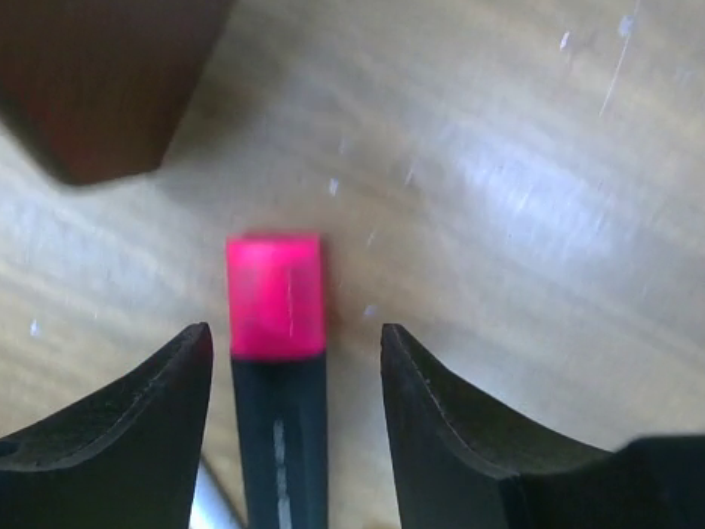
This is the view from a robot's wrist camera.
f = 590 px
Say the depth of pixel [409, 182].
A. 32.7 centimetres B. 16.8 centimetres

B

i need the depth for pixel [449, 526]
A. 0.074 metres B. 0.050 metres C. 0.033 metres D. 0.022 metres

A

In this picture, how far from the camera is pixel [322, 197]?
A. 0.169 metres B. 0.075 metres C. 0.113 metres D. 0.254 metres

A

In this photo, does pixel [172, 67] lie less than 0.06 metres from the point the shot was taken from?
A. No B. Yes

A

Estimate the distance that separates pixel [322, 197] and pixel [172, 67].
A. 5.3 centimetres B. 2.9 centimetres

A

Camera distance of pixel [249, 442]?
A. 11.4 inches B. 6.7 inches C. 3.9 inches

B

